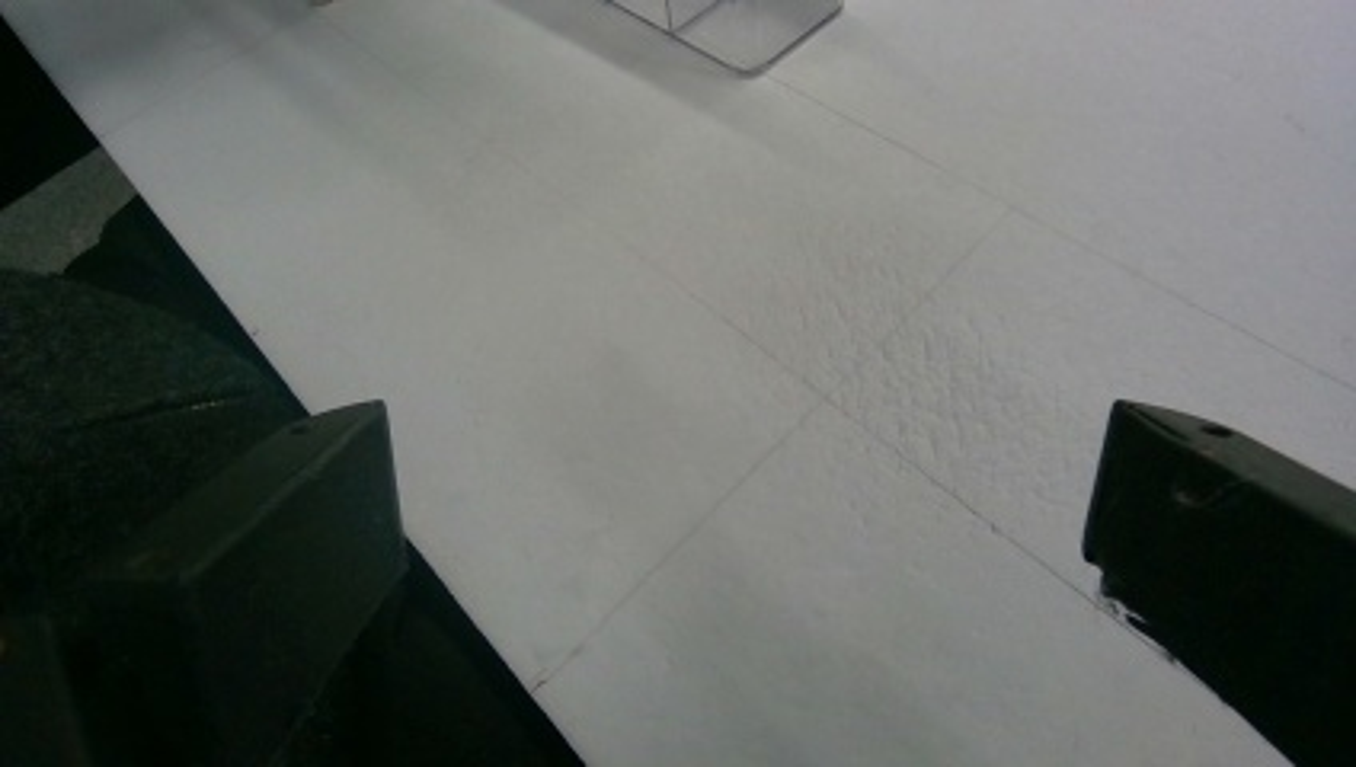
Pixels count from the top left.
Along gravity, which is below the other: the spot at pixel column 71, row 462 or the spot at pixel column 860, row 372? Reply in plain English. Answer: It's the spot at pixel column 860, row 372.
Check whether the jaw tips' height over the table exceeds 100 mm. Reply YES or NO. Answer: NO
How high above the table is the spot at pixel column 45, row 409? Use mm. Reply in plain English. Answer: It's 22 mm up.
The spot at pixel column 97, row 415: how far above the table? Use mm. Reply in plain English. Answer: Its height is 19 mm.
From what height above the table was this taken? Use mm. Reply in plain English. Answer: The camera is at 180 mm.
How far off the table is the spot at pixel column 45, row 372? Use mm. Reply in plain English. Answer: It's 18 mm up.
